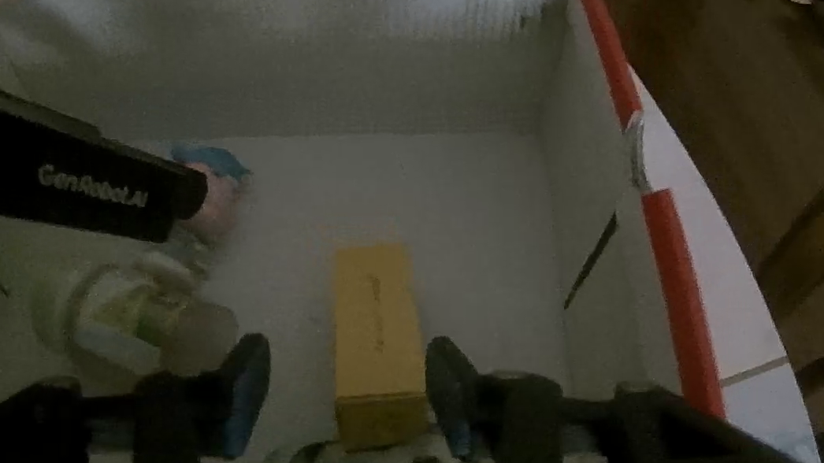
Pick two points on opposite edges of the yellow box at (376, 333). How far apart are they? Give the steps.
Actual span ≈ 7.7 cm
Edge pixels: (371, 245), (383, 446)
Span in pixels = √((383 − 371)² + (446 − 245)²) = 201 px
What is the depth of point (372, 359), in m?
0.192
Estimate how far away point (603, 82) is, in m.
0.186
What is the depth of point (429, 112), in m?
0.286
